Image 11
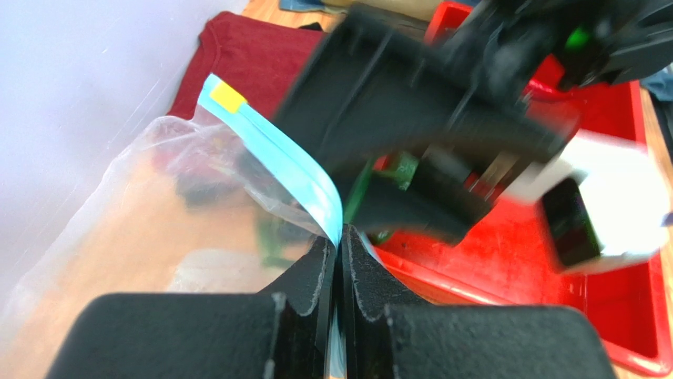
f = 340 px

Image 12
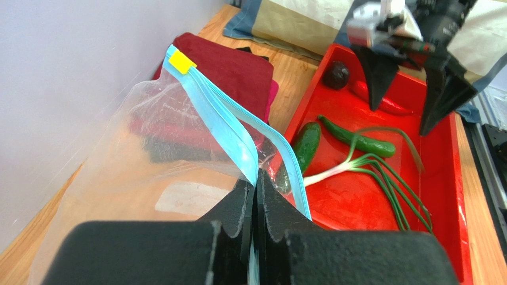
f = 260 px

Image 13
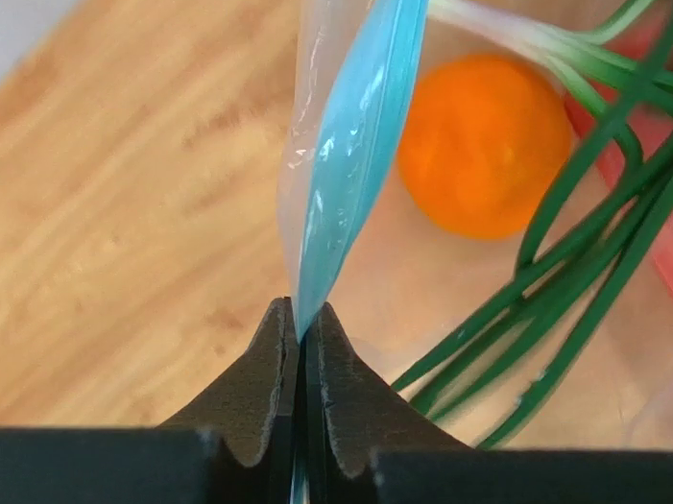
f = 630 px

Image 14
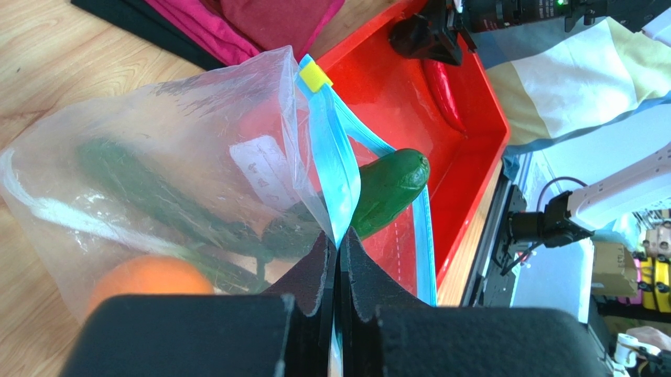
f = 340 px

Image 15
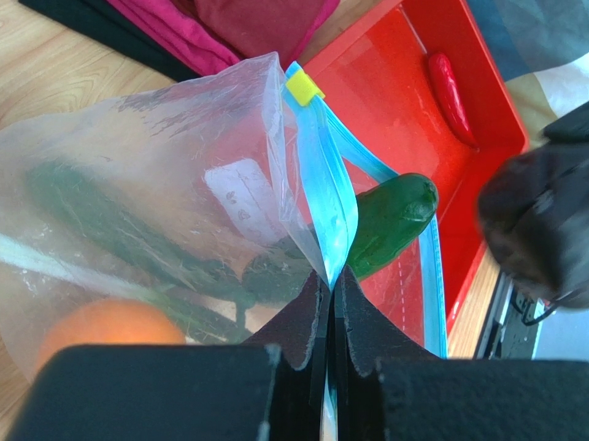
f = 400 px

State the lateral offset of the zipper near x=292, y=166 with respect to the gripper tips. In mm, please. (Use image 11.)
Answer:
17 millimeters left.
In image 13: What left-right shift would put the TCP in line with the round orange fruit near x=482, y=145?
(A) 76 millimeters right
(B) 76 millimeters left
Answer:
A
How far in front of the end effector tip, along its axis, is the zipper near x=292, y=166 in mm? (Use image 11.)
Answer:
8 millimeters.
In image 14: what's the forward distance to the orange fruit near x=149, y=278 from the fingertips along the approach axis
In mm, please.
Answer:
20 millimeters.
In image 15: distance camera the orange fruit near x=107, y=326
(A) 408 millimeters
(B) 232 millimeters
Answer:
B
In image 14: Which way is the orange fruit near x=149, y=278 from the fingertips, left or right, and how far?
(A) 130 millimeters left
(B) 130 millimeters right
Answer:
A
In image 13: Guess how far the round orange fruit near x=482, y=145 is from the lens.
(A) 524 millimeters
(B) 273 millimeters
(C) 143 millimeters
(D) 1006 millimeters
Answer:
B
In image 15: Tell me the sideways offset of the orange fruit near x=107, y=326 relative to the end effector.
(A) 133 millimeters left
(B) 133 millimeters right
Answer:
A
